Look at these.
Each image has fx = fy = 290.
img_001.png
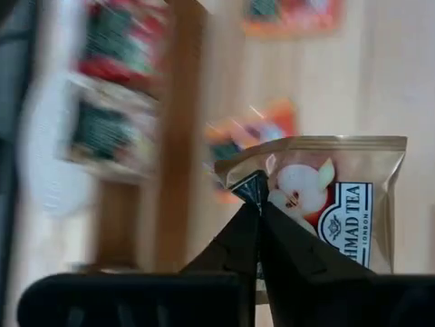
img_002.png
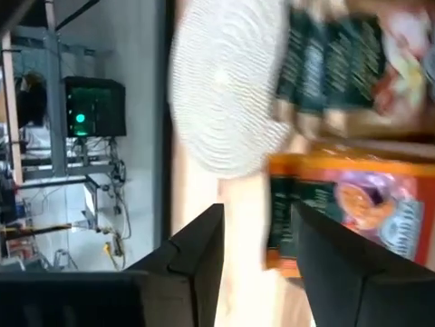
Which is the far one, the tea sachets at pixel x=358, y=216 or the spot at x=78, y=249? The spot at x=78, y=249 is further away.
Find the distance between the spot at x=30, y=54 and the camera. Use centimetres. Maybe 228.4 cm.
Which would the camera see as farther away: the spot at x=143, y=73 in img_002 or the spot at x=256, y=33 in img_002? I think the spot at x=143, y=73 in img_002.
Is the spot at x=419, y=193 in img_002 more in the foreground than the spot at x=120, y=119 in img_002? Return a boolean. True
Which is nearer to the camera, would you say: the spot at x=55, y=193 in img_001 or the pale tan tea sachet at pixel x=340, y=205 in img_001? The pale tan tea sachet at pixel x=340, y=205 in img_001, it seems.
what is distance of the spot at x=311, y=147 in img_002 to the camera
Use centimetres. Approximately 14.8 cm.
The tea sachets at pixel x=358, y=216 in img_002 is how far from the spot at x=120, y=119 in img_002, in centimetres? I get 246.8 cm.
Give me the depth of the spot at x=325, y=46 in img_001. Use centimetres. That's 20.6 cm.
